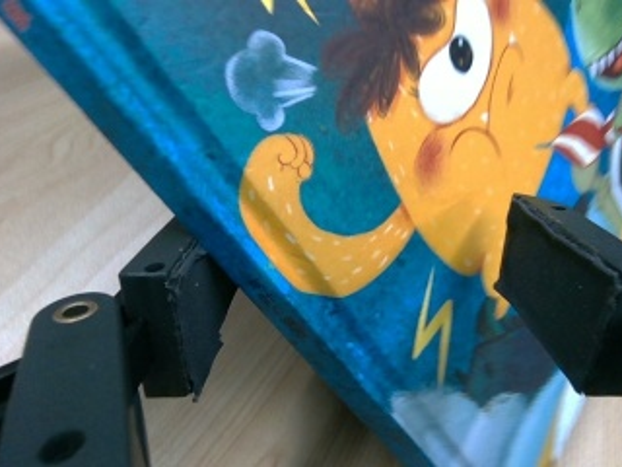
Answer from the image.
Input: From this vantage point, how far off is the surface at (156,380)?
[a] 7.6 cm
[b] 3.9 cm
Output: [a] 7.6 cm
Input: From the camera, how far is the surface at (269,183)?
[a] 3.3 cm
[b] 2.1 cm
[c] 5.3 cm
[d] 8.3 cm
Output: [d] 8.3 cm
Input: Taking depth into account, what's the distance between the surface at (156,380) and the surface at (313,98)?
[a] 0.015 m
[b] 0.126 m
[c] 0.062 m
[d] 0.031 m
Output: [c] 0.062 m
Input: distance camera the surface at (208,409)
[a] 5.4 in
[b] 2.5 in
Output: [a] 5.4 in
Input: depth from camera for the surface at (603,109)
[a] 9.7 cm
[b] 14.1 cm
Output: [b] 14.1 cm
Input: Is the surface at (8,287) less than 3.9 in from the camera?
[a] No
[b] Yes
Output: [a] No
